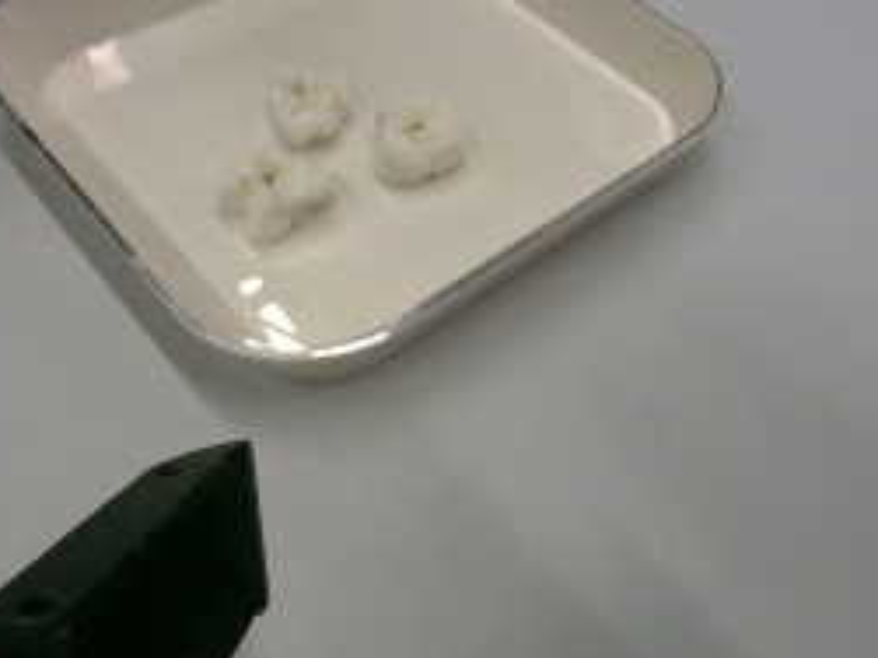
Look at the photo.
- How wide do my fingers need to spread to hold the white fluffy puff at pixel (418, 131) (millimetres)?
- 21 mm
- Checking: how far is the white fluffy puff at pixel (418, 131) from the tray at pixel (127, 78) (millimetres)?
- 85 mm
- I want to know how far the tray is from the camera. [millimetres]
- 206 mm
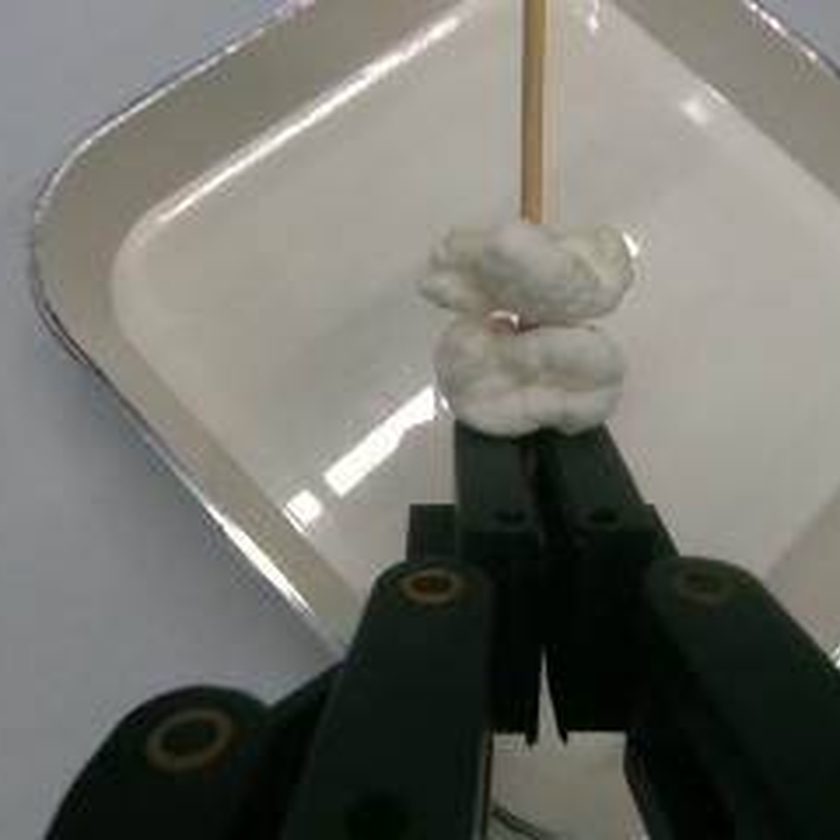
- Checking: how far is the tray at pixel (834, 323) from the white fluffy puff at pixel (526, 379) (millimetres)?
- 94 mm
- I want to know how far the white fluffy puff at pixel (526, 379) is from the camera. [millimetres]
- 98 mm
